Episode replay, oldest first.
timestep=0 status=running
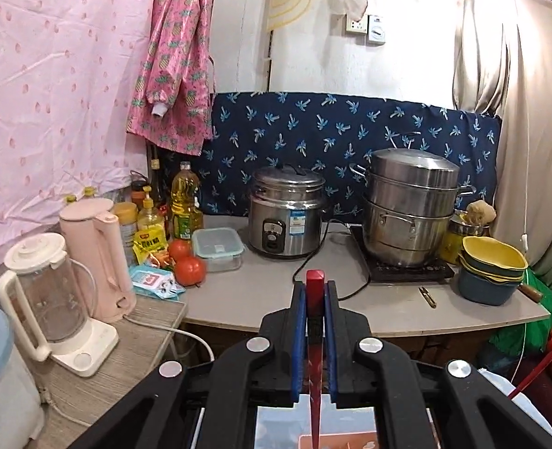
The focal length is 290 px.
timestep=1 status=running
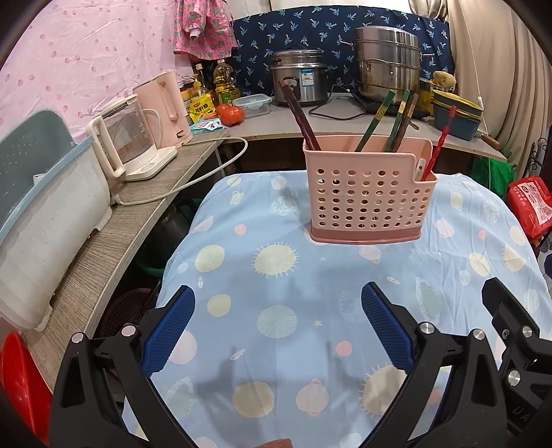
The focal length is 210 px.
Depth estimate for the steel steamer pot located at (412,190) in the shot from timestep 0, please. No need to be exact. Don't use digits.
Sixty-eight centimetres.
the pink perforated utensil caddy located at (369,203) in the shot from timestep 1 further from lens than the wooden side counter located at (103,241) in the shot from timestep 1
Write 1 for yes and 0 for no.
0
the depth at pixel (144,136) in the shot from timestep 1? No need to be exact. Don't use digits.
Forty-four centimetres.
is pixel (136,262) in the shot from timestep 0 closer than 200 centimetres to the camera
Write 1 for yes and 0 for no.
1
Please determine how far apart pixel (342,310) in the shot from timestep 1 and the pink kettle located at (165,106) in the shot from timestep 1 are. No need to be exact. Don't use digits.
Sixty-four centimetres.
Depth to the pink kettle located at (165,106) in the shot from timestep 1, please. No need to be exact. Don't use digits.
Forty-eight centimetres.
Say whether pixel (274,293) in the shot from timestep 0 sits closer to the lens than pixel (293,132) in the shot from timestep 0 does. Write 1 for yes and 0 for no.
1
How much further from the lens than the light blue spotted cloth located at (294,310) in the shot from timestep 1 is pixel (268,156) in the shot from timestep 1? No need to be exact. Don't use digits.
Fifty-three centimetres.
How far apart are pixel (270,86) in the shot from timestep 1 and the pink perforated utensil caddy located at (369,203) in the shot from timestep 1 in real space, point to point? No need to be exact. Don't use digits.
One hundred eight centimetres.
